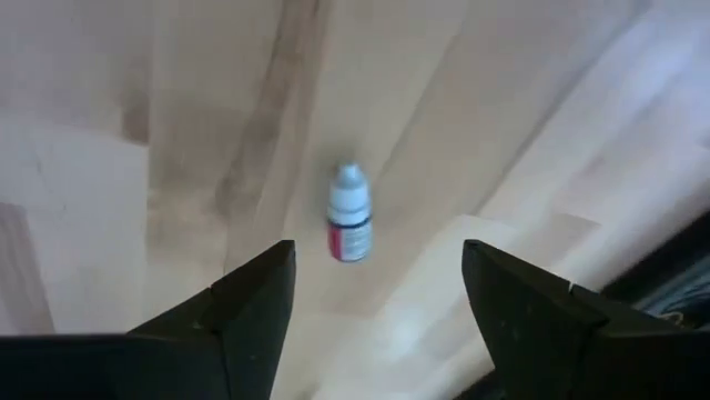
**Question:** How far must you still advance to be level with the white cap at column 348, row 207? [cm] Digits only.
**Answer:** 3.4

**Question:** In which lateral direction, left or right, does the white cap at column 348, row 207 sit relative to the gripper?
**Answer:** left

